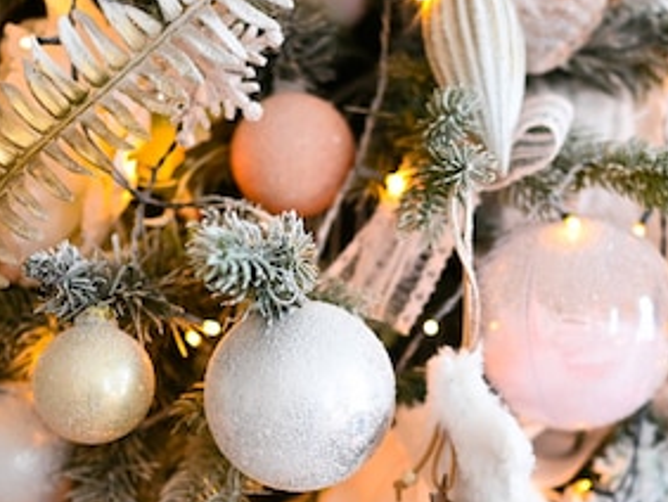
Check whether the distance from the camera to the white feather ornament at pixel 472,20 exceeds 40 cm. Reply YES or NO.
YES
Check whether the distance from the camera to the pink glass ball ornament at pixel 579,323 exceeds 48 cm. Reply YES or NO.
YES
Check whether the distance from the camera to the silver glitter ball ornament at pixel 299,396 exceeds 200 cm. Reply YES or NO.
NO
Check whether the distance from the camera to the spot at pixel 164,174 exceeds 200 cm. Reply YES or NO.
NO
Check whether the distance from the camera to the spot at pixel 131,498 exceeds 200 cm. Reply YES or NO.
NO
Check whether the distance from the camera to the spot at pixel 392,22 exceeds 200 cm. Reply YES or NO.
NO
